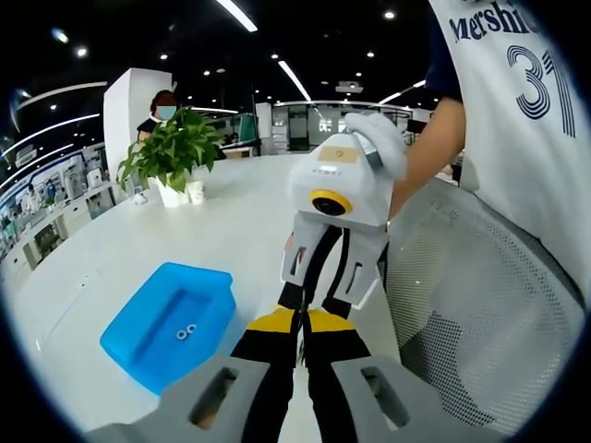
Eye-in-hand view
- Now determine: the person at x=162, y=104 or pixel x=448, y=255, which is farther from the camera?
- Of the person at x=162, y=104 and pixel x=448, y=255, the more remote from the camera is the person at x=162, y=104.
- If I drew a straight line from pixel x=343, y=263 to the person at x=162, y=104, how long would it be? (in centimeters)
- The estimated distance from the person at x=162, y=104 to pixel x=343, y=263 is 158.3 centimeters.
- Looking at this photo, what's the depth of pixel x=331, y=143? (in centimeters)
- The camera sees pixel x=331, y=143 at a depth of 12.2 centimeters.
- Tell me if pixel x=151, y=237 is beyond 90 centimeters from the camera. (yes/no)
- No
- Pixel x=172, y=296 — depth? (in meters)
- The camera is separated from pixel x=172, y=296 by 0.230 meters.
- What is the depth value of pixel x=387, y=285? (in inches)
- The depth of pixel x=387, y=285 is 10.5 inches.
